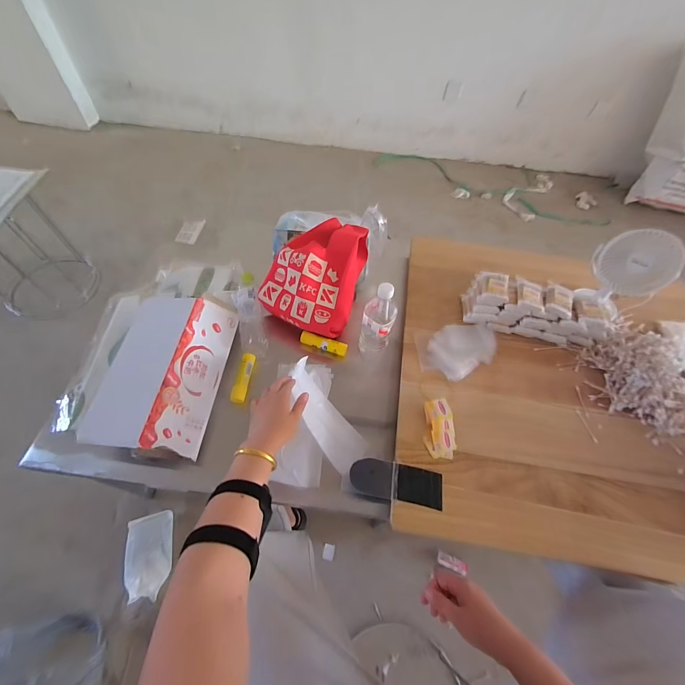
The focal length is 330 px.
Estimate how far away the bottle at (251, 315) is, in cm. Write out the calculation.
Edges: (245, 273), (258, 358)
Actual size ≈ 21.6 cm
Size in pixels = sqrt((258 - 245)^2 + (358 - 273)^2) = 86 px
Distance = focal length * actual size / size in pixels = 330 * 21.6 / 86 = 82.9 cm
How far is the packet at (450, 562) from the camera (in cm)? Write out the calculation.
Edges: (436, 557), (468, 571)
Actual size ≈ 9.8 cm
Size in pixels = sqrt((468 - 436)^2 + (571 - 557)^2) = 35 px
Distance = focal length * actual size / size in pixels = 330 * 9.8 / 35 = 92.4 cm
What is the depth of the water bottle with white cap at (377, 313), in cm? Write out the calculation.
Edges: (385, 282), (373, 353)
Actual size ≈ 15.6 cm
Size in pixels = sqrt((385 - 373)^2 + (353 - 282)^2) = 72 px
Distance = focal length * actual size / size in pixels = 330 * 15.6 / 72 = 71.5 cm
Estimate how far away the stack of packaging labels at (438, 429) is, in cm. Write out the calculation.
Edges: (436, 398), (443, 459)
Actual size ≈ 12.2 cm
Size in pixels = sqrt((443 - 436)^2 + (459 - 398)^2) = 61 px
Distance = focal length * actual size / size in pixels = 330 * 12.2 / 61 = 66.0 cm
